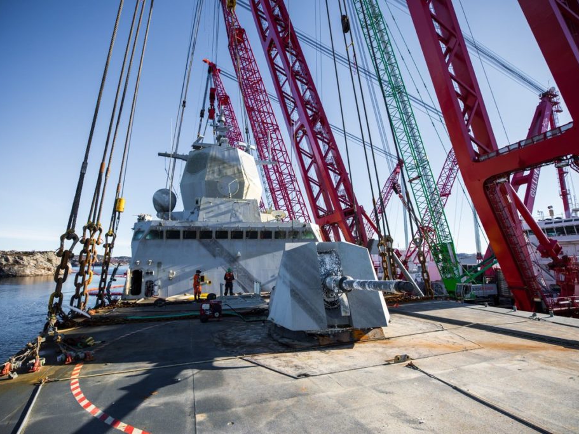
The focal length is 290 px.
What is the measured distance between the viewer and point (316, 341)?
15.6 feet

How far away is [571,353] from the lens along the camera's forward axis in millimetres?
3943

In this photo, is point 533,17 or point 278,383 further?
point 533,17

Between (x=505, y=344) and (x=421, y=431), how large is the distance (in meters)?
3.14

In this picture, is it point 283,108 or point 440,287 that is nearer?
point 440,287

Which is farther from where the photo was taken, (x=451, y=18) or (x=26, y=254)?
(x=26, y=254)

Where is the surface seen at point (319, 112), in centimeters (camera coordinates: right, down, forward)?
(236, -832, 2343)

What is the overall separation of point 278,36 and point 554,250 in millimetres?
22663

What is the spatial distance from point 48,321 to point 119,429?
138 inches

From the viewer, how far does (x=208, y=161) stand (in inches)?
615

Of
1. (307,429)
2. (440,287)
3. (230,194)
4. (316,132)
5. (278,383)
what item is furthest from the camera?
(316,132)

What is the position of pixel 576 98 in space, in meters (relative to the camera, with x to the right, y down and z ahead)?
(7.64, -3.17, 7.91)

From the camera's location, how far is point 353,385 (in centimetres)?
313

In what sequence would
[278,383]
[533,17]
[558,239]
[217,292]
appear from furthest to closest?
[558,239] → [217,292] → [533,17] → [278,383]

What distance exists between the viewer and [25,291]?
2927cm

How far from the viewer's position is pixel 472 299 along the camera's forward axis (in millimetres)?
13867

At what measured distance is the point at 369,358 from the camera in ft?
13.2

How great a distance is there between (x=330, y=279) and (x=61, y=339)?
439 centimetres

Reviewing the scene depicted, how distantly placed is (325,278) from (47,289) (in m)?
40.1

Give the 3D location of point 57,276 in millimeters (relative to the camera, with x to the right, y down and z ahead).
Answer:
(-3951, 1015, 4950)

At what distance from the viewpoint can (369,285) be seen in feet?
13.3

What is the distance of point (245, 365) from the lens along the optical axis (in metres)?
3.81

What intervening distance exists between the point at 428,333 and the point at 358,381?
263cm
